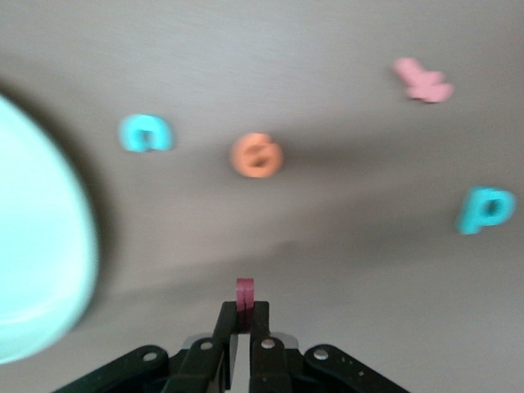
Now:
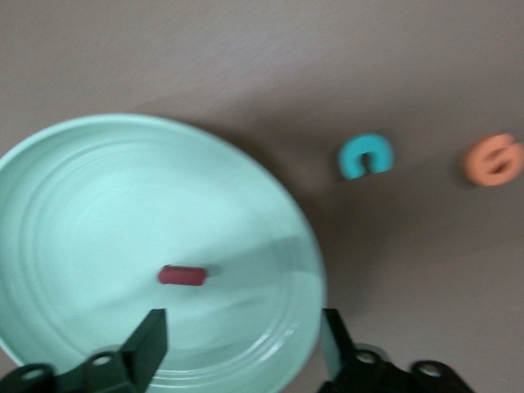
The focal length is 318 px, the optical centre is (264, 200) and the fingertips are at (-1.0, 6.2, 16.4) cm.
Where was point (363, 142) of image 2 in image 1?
[143, 121]
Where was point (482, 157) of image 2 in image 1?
[244, 149]
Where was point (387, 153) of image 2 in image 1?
[166, 135]
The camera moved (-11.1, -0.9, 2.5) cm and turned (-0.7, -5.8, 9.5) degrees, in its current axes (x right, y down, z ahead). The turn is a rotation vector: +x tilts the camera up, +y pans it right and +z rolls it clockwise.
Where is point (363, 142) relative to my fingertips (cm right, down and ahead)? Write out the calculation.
Same point in image 1: (143, 121)
Lens distortion: small
Corrected for the turn = (143, 121) rotated by (0.7, 5.8, -9.5) degrees = (167, 137)
Disparity in x = 167 - 363 = -196 px
Pixels from centre = 167 - 264 = -97 px
Depth = (focal length · move right - pixels from centre · move ahead) / disparity = (318 · (-11.1) - (-97) · 2.5) / (-196) = (-3529.8 - (-242.5)) / (-196) = -3287.3 / (-196) = 16.8 cm
Right of the camera = (x - centre x) · depth / focal length = (363 - 264) · 16.8 / 318 = 5.2 cm
Down from the camera = (y - centre y) · depth / focal length = (142 - 200) · 16.8 / 318 = -3.1 cm
Offset = (right, down, depth) - fingertips = (5.2, -3.1, 16.8) - (-1.0, 6.2, 16.4) = (6.2, -9.3, 0.4) cm
Between the fingers? no
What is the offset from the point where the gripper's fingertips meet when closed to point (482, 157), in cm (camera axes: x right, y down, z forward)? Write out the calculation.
Same point in image 1: (244, 149)
Lens distortion: small
Corrected for the turn = (244, 149) rotated by (0.7, 5.8, -9.5) degrees = (268, 146)
Disparity in x = 268 - 482 = -214 px
Pixels from centre = 268 - 264 = 4 px
Depth = (focal length · move right - pixels from centre · move ahead) / disparity = (318 · (-11.1) - 4 · 2.5) / (-214) = (-3529.8 - 10) / (-214) = -3539.8 / (-214) = 16.5 cm
Right of the camera = (x - centre x) · depth / focal length = (482 - 264) · 16.5 / 318 = 11.3 cm
Down from the camera = (y - centre y) · depth / focal length = (157 - 200) · 16.5 / 318 = -2.2 cm
Offset = (right, down, depth) - fingertips = (11.3, -2.2, 16.5) - (-1.0, 6.2, 16.4) = (12.3, -8.4, 0.1) cm
Between the fingers? no
